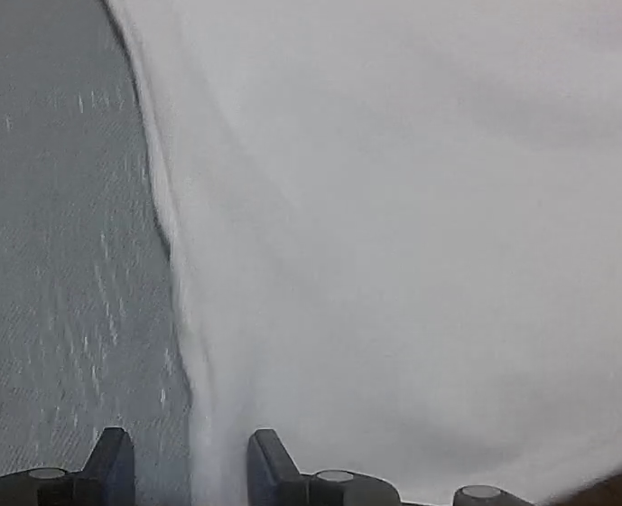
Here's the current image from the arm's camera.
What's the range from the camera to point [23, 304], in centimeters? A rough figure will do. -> approx. 17 cm
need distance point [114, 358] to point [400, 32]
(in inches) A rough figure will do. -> approx. 5 in
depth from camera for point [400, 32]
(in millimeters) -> approx. 207 mm
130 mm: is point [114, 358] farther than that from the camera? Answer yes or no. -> yes
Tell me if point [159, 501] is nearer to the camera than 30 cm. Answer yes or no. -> yes
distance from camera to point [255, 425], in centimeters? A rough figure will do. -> approx. 16 cm
